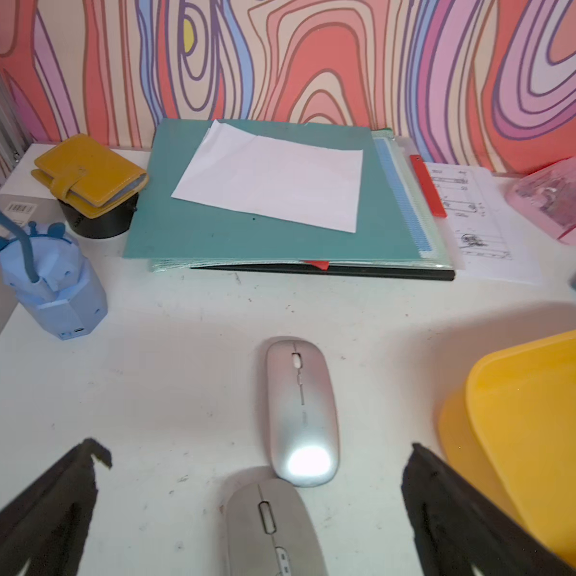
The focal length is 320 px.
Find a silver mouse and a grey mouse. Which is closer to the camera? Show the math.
Silver mouse: at (302, 410), depth ≈ 25.7 cm
Grey mouse: at (267, 528), depth ≈ 20.7 cm
Compare the depths: 20.7 < 25.7
Answer: grey mouse
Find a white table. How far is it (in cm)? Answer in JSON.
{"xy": [184, 349], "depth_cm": 30.4}
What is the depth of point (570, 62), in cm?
41.8
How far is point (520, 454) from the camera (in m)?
0.267
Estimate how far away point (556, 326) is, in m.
0.342
